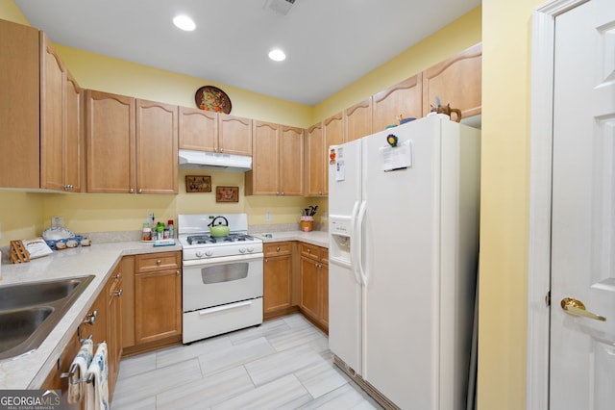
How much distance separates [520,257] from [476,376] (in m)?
0.78

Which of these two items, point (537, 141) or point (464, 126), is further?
point (464, 126)

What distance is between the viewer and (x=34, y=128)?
1.43 m

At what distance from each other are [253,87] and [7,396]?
320 cm

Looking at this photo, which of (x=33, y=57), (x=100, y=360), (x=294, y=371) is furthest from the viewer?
(x=294, y=371)

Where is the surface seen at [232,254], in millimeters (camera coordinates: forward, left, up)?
(2574, 757, -497)

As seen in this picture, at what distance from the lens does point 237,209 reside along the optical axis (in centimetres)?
327

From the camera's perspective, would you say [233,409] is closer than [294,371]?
Yes

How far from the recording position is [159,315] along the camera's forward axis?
2307 mm

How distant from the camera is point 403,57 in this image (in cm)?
249

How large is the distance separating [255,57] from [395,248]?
2.25 meters

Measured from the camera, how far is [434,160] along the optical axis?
52.6 inches

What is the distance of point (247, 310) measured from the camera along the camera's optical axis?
2.67m

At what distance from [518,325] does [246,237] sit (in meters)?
2.48

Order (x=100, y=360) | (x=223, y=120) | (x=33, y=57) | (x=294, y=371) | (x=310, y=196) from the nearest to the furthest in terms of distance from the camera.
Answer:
1. (x=100, y=360)
2. (x=33, y=57)
3. (x=294, y=371)
4. (x=223, y=120)
5. (x=310, y=196)

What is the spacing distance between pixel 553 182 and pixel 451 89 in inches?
40.9

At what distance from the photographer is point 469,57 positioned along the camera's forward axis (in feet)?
5.56

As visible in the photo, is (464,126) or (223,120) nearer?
(464,126)

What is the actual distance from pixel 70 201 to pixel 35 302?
1.55 metres

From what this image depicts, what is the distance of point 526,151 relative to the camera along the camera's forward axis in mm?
1112

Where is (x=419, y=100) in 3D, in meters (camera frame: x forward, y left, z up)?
(2.01, -0.88, 0.82)

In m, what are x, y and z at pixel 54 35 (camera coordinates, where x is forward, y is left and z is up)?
(2.21, 2.18, 1.46)

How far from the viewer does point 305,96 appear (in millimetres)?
3496
